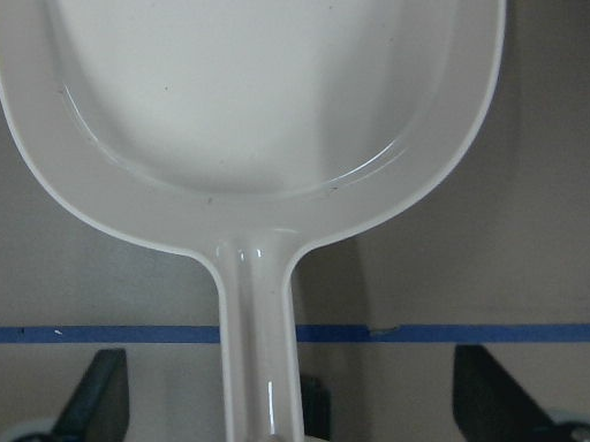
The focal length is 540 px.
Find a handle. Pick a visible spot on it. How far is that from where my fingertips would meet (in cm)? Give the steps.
Where the fingertips would meet: at (288, 359), depth ≈ 16.0 cm
Handle: at (252, 272), depth ≈ 21.8 cm
Ahead = object depth - fingertip depth = 21.8 - 16.0 = 5.8 cm
Right of the fingertips ≈ -1.0 cm
Down from the fingertips ≈ -1.5 cm
Total distance = √(ahead² + right² + down²) = √(5.8² + (-1.0)² + (-1.5)²) = 6.1 cm
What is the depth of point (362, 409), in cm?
28.5
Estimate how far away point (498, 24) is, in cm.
23.4
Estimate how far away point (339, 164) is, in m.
0.269
